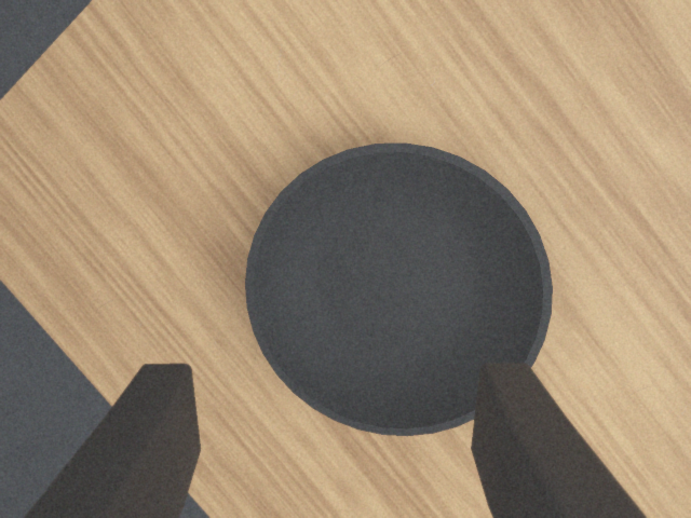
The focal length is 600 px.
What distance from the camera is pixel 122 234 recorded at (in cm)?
24.0

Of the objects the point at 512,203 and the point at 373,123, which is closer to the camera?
the point at 512,203

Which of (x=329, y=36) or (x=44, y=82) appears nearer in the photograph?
(x=329, y=36)

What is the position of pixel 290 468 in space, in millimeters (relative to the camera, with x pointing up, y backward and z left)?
(-89, -254, 23)

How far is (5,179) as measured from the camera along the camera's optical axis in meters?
0.242

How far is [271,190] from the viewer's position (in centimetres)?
22.5

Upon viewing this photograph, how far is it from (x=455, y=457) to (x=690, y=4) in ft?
0.588

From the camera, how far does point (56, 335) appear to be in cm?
25.7

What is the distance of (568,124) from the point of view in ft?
0.665

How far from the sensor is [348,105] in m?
0.213

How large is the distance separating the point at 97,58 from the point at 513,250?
0.167 metres

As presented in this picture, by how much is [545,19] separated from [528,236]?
71 millimetres

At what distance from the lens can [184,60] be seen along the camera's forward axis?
21.9 centimetres

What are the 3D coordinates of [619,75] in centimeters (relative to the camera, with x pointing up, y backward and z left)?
(6.0, -19.6, -8.9)

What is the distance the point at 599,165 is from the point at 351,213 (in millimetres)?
87

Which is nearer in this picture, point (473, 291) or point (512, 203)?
point (512, 203)

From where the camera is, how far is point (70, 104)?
0.230m
